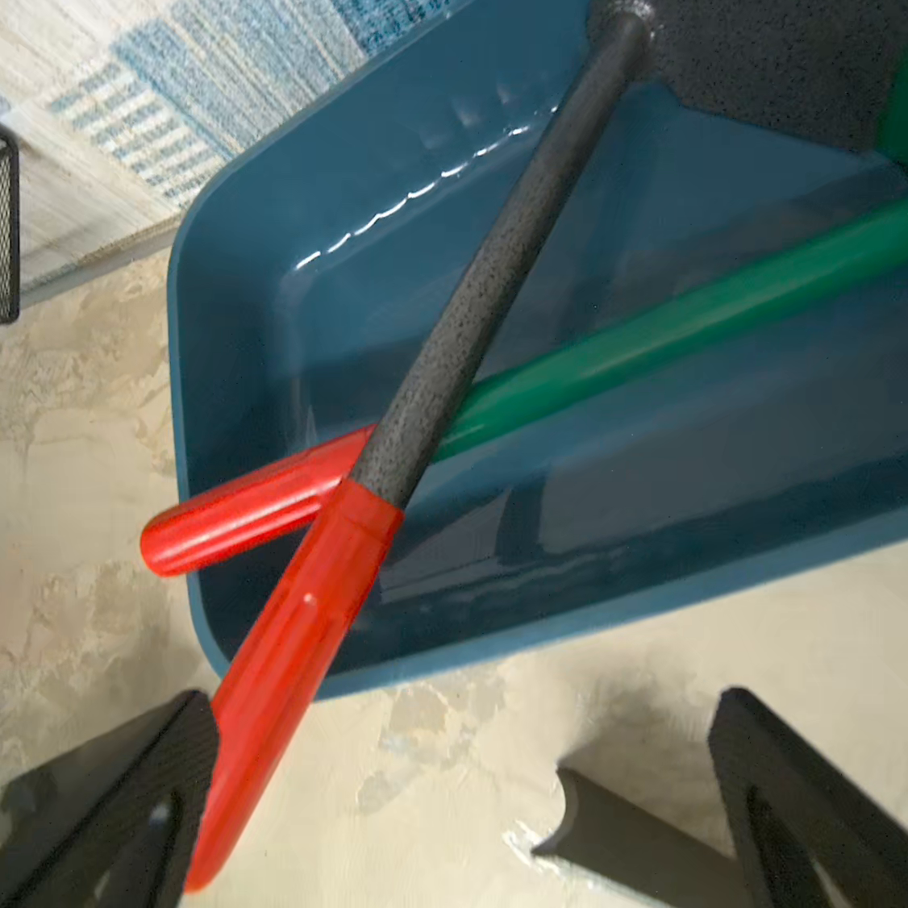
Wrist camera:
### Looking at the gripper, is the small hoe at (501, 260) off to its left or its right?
Right.

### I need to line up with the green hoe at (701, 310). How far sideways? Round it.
Right 0.08 m.

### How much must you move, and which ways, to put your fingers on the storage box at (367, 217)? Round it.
Left 0.06 m, up 0.04 m and forward 0.27 m.

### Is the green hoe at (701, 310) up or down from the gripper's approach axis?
Up.

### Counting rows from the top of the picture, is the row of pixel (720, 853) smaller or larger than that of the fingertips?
Larger.

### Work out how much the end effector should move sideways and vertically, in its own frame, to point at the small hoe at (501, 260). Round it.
Right 0.01 m and up 0.05 m.

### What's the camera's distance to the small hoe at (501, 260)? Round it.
0.20 m.

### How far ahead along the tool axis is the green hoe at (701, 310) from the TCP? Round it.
0.13 m.

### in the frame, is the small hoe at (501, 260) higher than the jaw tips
Yes.

